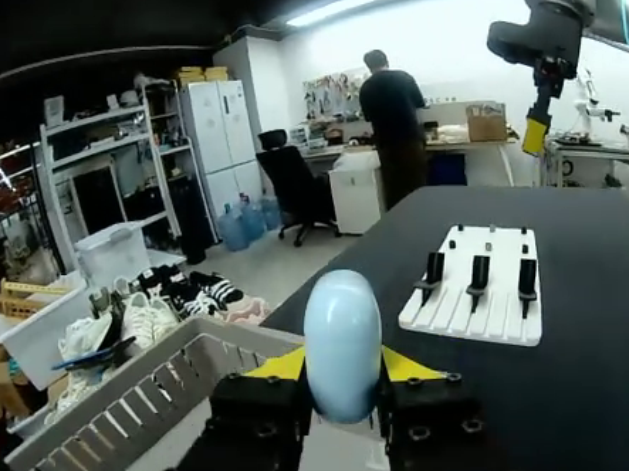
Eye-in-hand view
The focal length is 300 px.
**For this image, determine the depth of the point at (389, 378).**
approximately 0.083 metres

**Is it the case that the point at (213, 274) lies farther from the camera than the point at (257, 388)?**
yes

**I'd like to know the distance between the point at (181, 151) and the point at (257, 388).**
approximately 3.469 metres

